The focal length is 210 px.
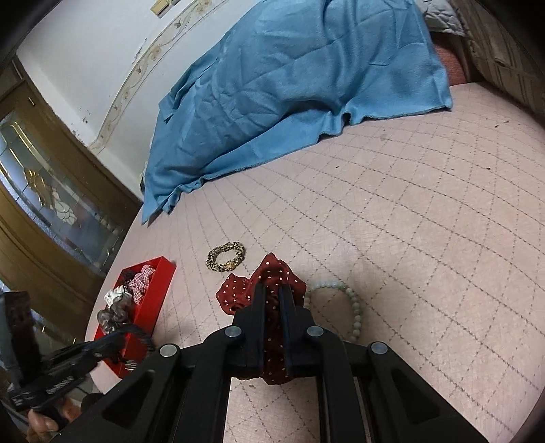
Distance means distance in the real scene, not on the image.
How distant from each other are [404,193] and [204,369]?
0.227 m

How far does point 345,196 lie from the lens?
23.6 cm

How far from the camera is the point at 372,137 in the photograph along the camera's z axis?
272 mm

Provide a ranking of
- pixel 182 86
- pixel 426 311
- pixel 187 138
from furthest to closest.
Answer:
pixel 182 86 > pixel 187 138 > pixel 426 311

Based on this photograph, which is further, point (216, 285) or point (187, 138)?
point (187, 138)

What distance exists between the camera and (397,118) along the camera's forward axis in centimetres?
26.3

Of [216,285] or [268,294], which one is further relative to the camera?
[216,285]

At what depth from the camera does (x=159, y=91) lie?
0.678 meters

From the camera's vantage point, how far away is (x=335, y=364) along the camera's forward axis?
0.058m

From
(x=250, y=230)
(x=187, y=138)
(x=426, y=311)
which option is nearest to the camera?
(x=426, y=311)

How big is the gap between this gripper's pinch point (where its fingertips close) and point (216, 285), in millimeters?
161

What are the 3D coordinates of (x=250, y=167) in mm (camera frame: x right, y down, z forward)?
(-42, -150, 445)

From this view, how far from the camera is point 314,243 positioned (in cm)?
22.3

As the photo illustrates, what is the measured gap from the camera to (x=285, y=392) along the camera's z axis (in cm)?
13.8

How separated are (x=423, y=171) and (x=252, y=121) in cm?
36.5

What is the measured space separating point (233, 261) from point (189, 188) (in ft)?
1.428

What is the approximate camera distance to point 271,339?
0.341ft

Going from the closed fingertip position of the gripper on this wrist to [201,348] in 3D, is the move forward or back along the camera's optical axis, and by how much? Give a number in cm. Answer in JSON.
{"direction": "back", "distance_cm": 5.8}

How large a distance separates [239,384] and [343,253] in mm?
164

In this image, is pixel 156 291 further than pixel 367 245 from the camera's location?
Yes

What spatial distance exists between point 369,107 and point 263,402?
469mm

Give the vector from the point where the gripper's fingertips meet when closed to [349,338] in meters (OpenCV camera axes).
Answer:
(0.062, 0.045, 0.012)

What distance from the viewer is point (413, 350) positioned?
105mm

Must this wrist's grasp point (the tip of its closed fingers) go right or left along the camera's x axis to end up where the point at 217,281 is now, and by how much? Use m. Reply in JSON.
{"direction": "left", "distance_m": 0.073}

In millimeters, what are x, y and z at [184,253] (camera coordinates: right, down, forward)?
(-162, 35, 374)

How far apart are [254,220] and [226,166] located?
275mm

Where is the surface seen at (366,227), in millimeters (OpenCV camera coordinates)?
(97, -8, 195)
